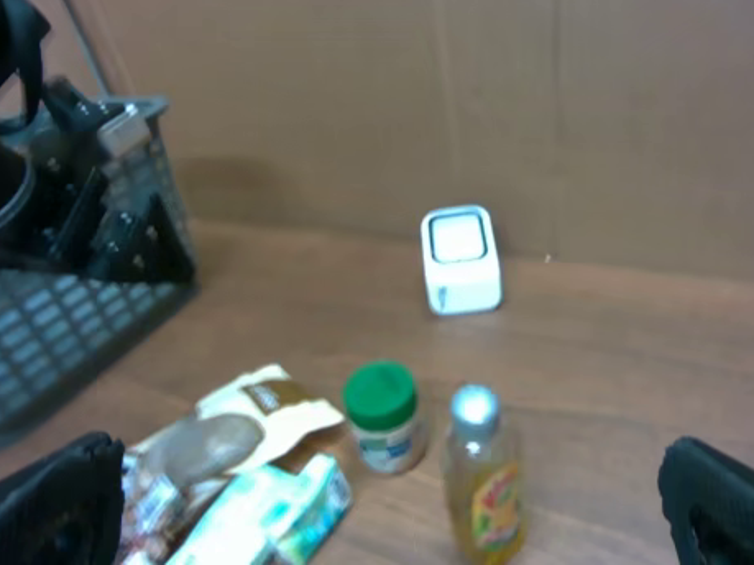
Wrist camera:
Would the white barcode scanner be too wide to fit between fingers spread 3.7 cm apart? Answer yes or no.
yes

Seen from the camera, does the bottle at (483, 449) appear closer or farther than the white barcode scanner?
closer

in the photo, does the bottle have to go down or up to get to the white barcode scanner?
up

